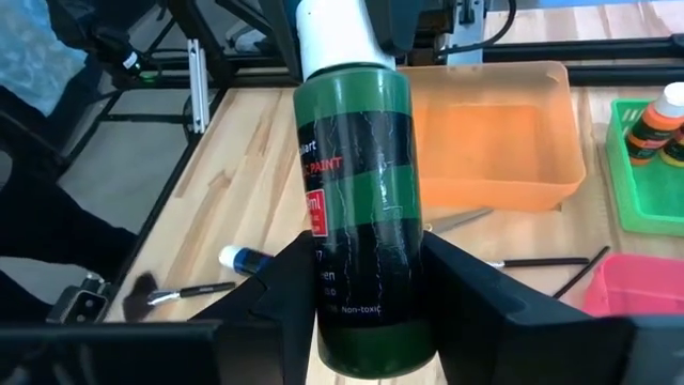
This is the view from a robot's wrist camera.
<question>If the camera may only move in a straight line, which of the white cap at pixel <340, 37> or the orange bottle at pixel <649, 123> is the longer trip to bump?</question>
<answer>the orange bottle</answer>
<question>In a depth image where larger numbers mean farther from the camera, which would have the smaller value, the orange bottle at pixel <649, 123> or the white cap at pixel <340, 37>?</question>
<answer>the white cap</answer>
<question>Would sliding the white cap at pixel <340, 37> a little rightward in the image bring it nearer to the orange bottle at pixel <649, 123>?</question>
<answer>yes</answer>
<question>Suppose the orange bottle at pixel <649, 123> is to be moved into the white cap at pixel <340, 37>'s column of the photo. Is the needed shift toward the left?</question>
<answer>yes</answer>
